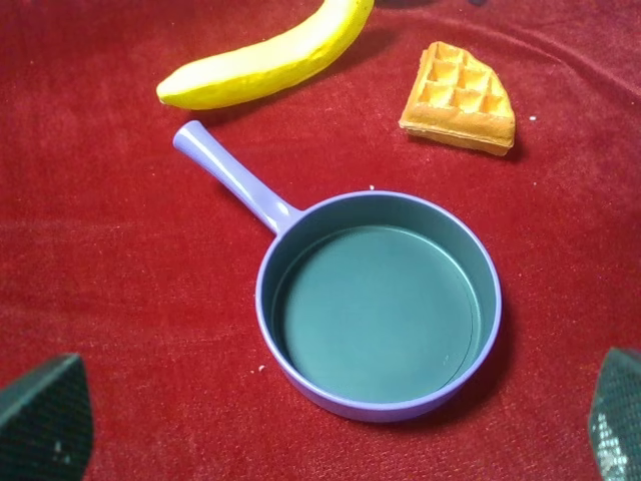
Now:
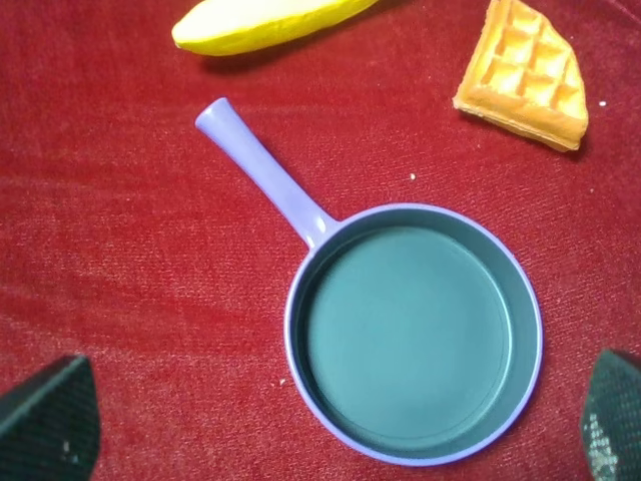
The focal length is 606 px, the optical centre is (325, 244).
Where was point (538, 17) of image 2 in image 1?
[460, 52]
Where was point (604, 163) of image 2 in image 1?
[542, 162]
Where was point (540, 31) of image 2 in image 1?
[463, 61]
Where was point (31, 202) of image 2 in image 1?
[33, 238]
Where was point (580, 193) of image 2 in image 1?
[524, 187]
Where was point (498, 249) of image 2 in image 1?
[449, 220]
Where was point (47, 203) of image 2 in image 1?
[47, 237]
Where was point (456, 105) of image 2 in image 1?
[401, 126]
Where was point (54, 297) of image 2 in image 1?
[47, 312]
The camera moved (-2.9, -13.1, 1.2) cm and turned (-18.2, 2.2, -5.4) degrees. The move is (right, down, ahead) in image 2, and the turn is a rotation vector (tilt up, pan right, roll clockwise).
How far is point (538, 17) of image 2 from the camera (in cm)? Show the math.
Same point in image 1: (460, 52)
Lens distortion: small
Corrected for the turn = (460, 52) rotated by (18.2, -2.2, 5.4) degrees = (487, -173)
Shift in y = -173 - 17 = -190 px
Pixels from centre = -173 - 244 = -417 px
Depth = (focal length * move down - pixels from centre * move ahead) / shift = (606 * (-13.1) - (-417) * 1.2) / (-190) = (-7938.6 - (-500.4)) / (-190) = -7438.2 / (-190) = 39.1 cm
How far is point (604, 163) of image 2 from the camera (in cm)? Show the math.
Same point in image 1: (542, 162)
Lens distortion: small
Corrected for the turn = (542, 162) rotated by (18.2, -2.2, 5.4) degrees = (552, -25)
Shift in y = -25 - 163 = -188 px
Pixels from centre = -25 - 244 = -269 px
Depth = (focal length * move down - pixels from centre * move ahead) / shift = (606 * (-13.1) - (-269) * 1.2) / (-188) = (-7938.6 - (-322.8)) / (-188) = -7615.8 / (-188) = 40.5 cm
